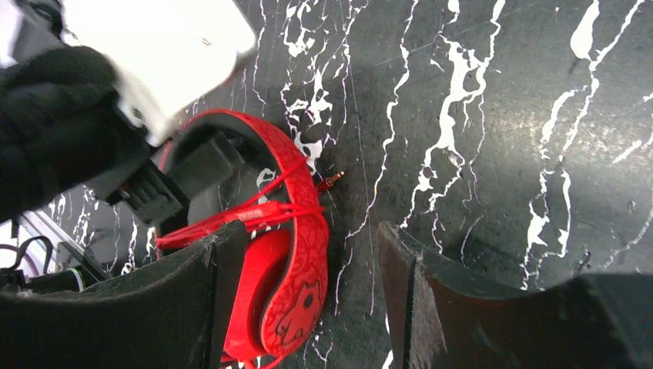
The range from the camera to the spot at pixel (266, 86) is 27.9 cm.
The spot at pixel (214, 306) and the spot at pixel (505, 212) sit about 15.8 cm from each other.
In camera coordinates, the spot at pixel (505, 212) has a depth of 18.5 cm.
The 3D distance between the spot at pixel (266, 86) and the spot at pixel (470, 145) comes to 17.0 cm.
The camera sees the spot at pixel (41, 211) at a depth of 58.5 cm.
